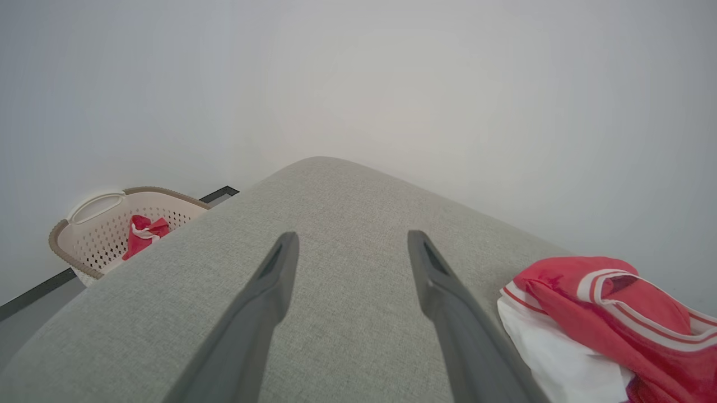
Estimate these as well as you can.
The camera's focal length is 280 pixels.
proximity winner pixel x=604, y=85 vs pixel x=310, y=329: Pixel x=310, y=329.
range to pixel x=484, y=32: 47.5 cm.
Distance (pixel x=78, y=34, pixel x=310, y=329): 58.7 cm.
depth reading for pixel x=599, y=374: 21.7 cm.
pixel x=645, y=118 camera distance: 45.3 cm.
